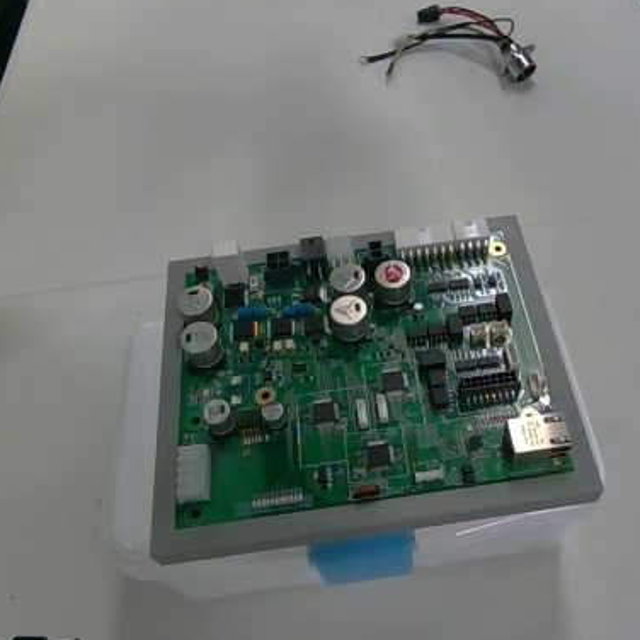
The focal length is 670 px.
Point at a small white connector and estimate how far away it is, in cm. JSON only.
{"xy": [193, 477], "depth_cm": 28.4}
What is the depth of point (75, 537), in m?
0.426
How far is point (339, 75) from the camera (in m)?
0.693
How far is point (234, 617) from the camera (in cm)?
39.5
